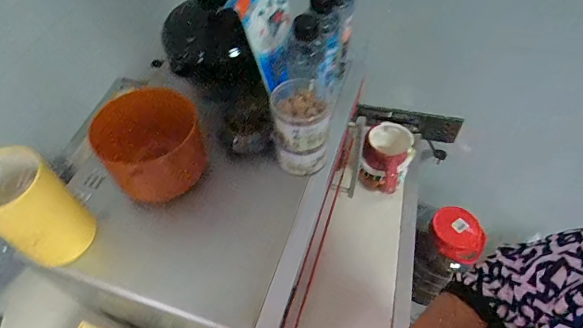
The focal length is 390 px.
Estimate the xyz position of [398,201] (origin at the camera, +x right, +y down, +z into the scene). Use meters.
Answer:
(0.228, 0.081, 0.844)

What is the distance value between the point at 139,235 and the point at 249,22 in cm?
35.1

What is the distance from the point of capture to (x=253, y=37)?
51.8 cm

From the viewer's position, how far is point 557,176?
42.28 inches

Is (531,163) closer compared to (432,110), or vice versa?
(432,110)

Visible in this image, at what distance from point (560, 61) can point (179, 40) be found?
2.271ft

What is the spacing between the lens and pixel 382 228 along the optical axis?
0.83 m

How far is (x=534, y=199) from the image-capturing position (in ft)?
3.71

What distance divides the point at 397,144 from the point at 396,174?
0.06 meters

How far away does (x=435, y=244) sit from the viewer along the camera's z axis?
107.5 centimetres

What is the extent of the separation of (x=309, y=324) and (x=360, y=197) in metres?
0.28

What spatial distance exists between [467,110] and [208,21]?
64.1cm

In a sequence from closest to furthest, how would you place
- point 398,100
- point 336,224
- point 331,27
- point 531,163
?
point 331,27, point 336,224, point 398,100, point 531,163

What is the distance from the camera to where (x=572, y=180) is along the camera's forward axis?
3.543 ft

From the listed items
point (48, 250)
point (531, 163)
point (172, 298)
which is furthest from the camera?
point (531, 163)

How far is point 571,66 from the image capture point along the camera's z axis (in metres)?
0.77

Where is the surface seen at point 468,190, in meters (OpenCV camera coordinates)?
(0.516, 0.079, 1.160)

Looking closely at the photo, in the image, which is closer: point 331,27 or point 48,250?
point 48,250

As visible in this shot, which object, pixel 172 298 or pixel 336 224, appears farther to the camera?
pixel 336 224

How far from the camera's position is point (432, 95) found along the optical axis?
0.88m

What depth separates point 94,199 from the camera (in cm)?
55.2

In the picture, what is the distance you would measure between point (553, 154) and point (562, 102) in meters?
0.19

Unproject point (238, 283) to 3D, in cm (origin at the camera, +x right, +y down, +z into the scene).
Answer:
(-8.9, 20.0, 65.0)
